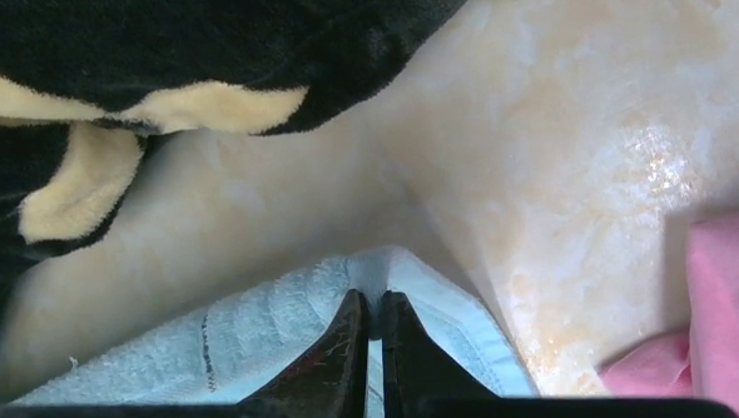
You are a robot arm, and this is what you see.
Of the two, the surface at <712, 289> and the surface at <547, 170>, the farther is the surface at <547, 170>.
Of the two, the surface at <360, 0> and the surface at <100, 188>, the one nearest the camera is the surface at <360, 0>.
The distance from the camera to the surface at <408, 239> is 10.0 inches.
In this image, the depth of the surface at <163, 86> is roughly 7.4 inches.
The camera sees the surface at <411, 187> at a depth of 9.8 inches.
The surface at <360, 0> and the surface at <100, 188> sit about 5.6 inches from each other.
